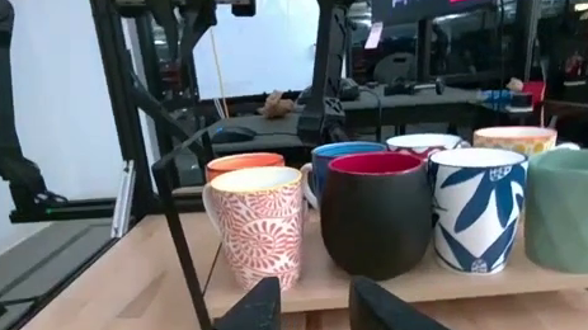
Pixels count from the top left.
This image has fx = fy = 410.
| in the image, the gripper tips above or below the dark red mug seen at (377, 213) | Below. |
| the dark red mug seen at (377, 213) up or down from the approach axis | Down. |
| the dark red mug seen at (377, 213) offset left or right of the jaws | 71 mm right. |
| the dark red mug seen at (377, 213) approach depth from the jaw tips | 234 mm. |
